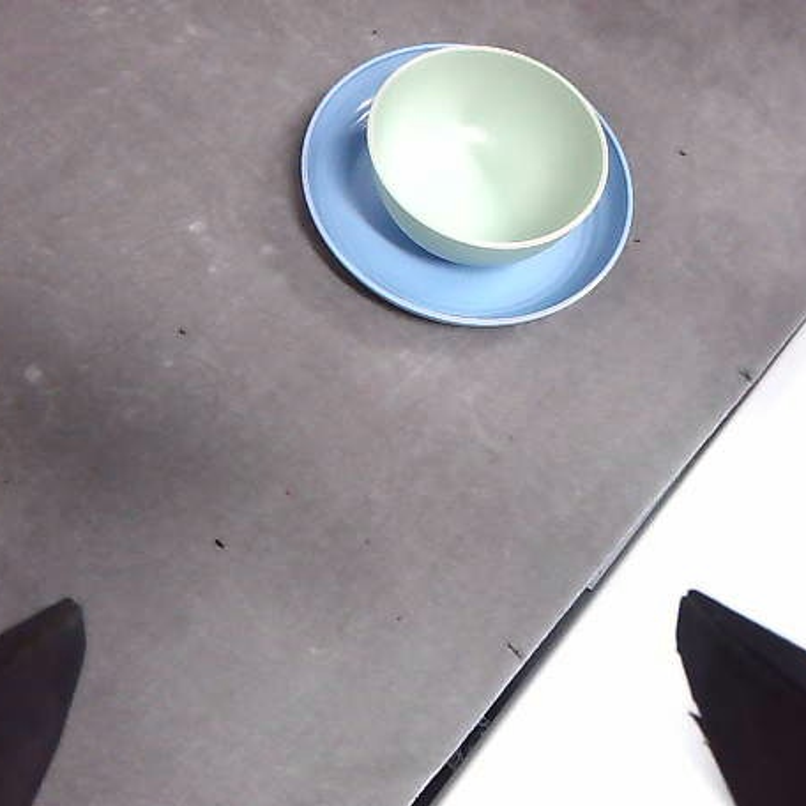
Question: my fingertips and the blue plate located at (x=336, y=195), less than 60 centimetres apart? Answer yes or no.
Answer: yes

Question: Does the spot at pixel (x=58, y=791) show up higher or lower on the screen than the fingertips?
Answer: The spot at pixel (x=58, y=791) is lower in the camera image.

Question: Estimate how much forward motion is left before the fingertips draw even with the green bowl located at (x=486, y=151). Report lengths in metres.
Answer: That'd be 0.428 metres.

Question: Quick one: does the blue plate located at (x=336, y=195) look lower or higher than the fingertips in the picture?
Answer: In the picture, the blue plate located at (x=336, y=195) appears higher than the fingertips.

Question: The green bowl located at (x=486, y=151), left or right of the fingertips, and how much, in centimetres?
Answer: Maybe 6.3 centimetres to the right.

